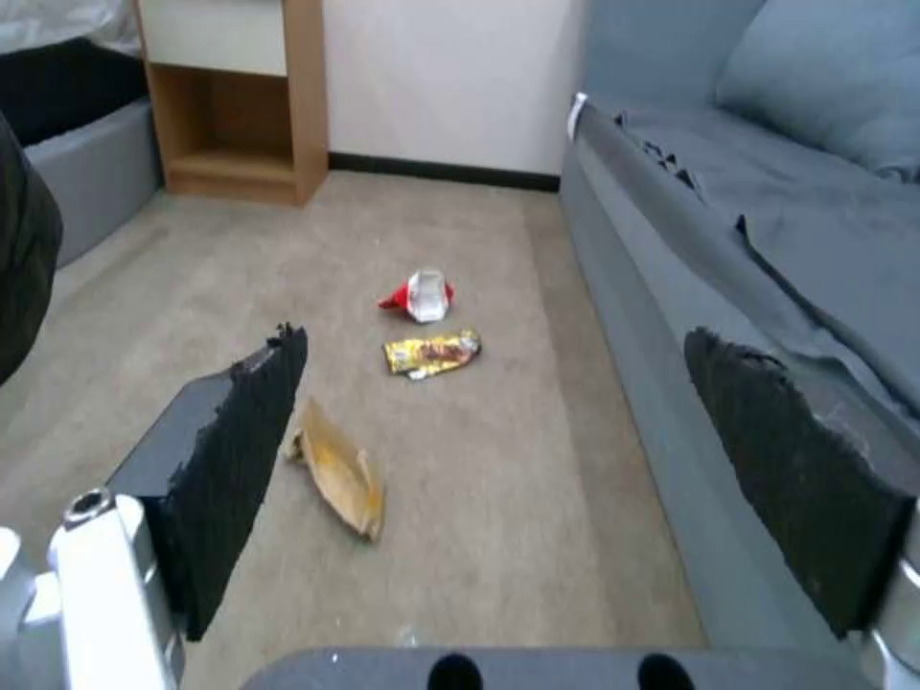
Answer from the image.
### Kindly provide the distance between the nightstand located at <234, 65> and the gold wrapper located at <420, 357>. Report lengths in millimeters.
approximately 863 mm

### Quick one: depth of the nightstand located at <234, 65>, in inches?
approximately 48.9 in

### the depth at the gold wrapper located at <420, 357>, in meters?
approximately 0.881 m

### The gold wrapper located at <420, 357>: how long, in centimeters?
approximately 18.2 cm

